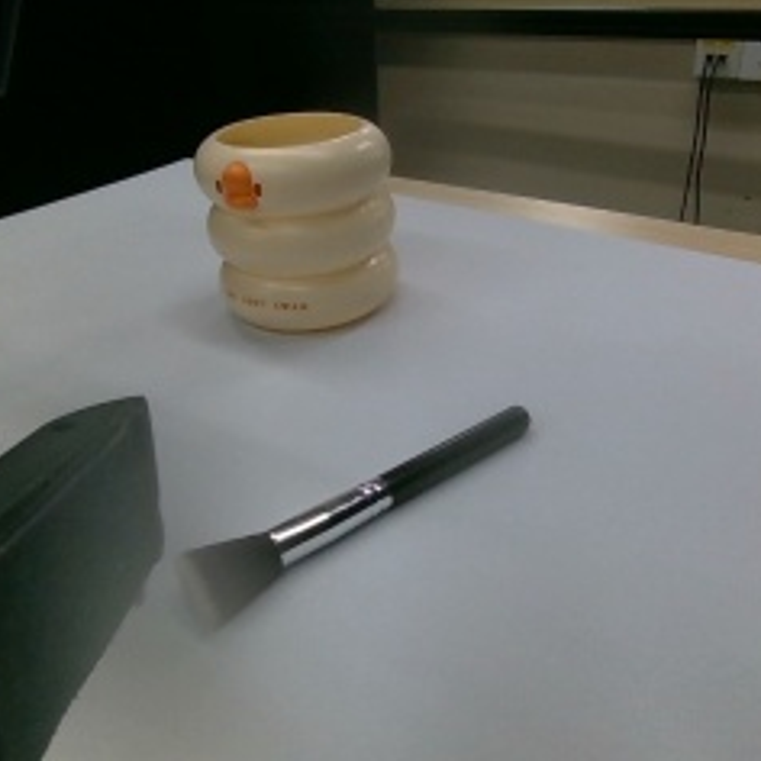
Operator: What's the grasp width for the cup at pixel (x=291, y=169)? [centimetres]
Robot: It's about 10.0 cm across.
